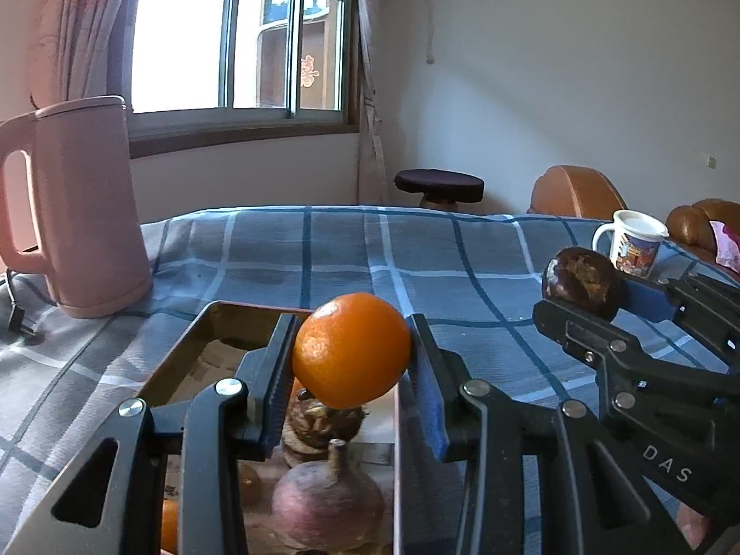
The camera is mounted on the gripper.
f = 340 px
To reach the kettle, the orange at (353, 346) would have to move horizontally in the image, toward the left.
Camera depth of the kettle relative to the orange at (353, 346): farther.
